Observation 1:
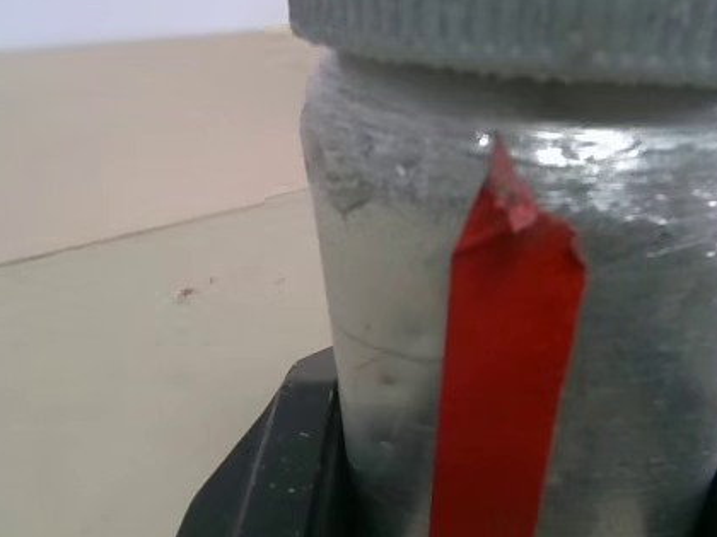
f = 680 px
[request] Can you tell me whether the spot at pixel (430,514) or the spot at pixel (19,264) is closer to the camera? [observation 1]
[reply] The spot at pixel (430,514)
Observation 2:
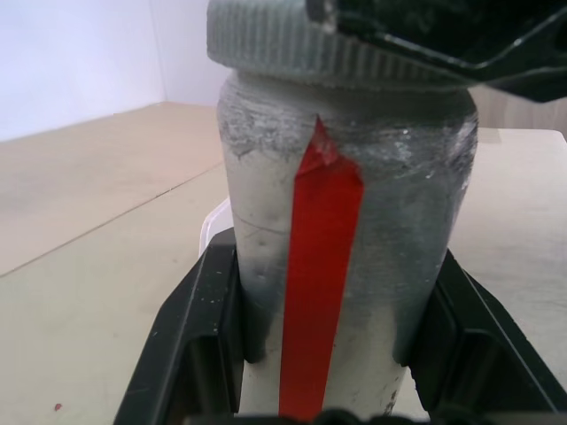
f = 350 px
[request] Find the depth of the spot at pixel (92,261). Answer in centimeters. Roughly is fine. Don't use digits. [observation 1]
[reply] Twenty-five centimetres
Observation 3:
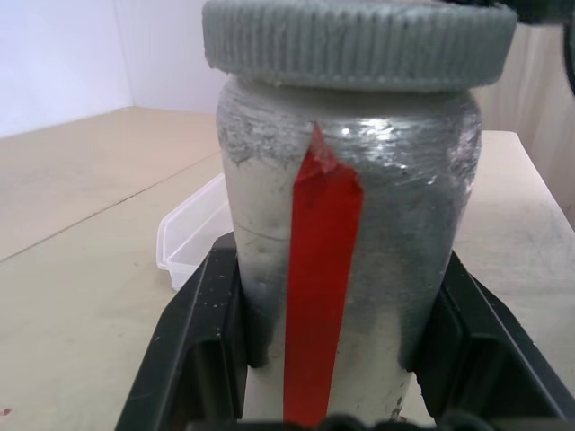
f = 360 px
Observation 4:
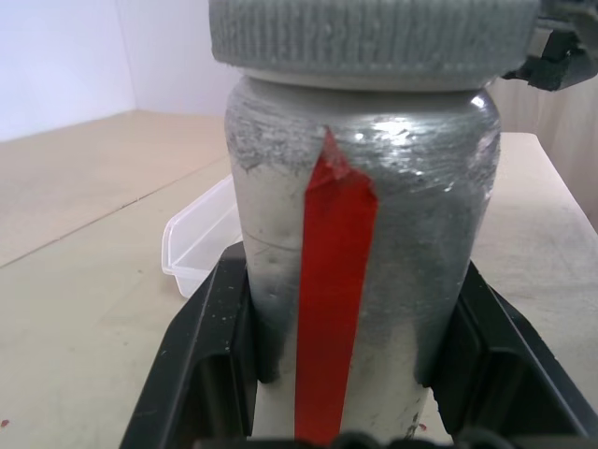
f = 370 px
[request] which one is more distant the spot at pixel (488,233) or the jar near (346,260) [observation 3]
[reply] The spot at pixel (488,233)
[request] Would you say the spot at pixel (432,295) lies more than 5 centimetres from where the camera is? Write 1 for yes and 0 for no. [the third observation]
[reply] 1
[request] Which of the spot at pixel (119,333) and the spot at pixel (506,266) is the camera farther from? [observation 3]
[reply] The spot at pixel (506,266)
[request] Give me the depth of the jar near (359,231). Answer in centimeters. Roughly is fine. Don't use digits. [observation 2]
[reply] Five centimetres
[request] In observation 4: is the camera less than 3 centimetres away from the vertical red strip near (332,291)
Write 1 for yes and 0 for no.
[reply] 0
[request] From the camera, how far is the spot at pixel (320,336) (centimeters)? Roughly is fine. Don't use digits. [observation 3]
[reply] Six centimetres
